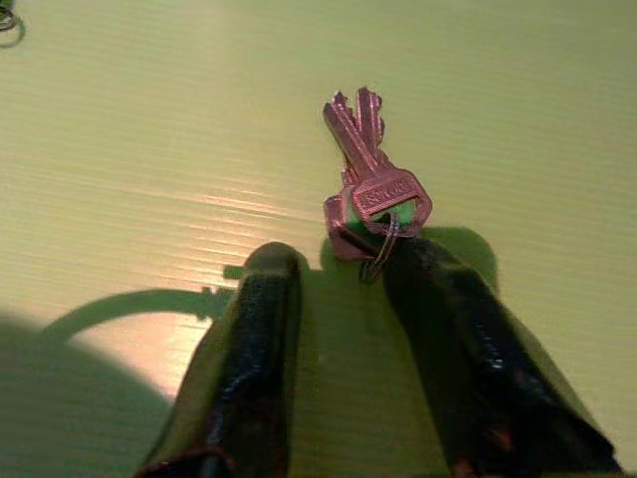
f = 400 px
Is the point at column 473, row 280 at less than 4 cm from the camera? No.
From the point at column 68, row 265, how far is the point at column 39, row 225? Approx. 1.5 cm.
Give the depth of the point at column 322, row 318 relative to the camera. Approx. 10.3 cm.
what depth is the point at column 36, row 432 at Approx. 9.3 cm.
Estimate the camera's range to the point at column 68, row 173. Approx. 11.4 cm.
How far back from the lens is the point at column 532, row 201? Approx. 11.5 cm.
How far away does the point at column 39, row 225 sit from the point where this was shot? Approx. 10.9 cm.
